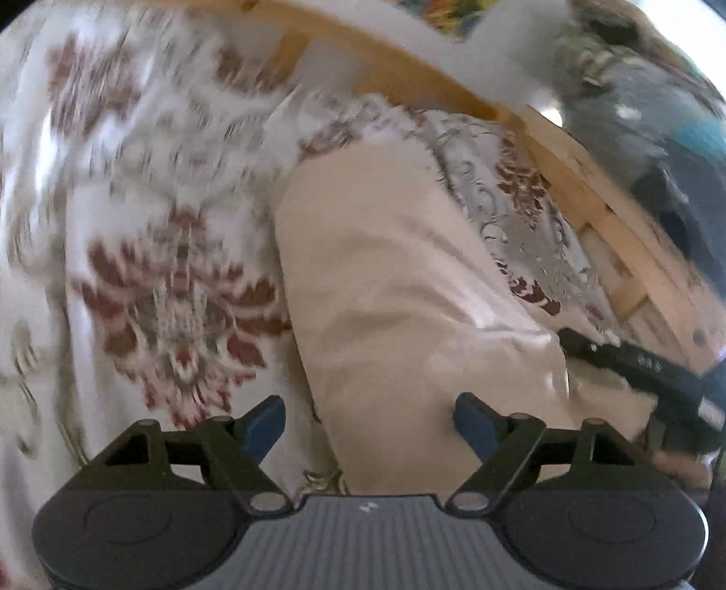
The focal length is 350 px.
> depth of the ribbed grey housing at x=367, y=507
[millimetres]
56 millimetres.
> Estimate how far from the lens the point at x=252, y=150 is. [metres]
0.370 metres.
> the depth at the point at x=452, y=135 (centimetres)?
56.2 centimetres.
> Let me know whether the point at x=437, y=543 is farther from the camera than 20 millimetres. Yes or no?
Yes.
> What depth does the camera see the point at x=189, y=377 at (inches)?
7.4 inches.
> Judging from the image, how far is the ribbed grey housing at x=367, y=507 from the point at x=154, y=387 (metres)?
0.170 metres.
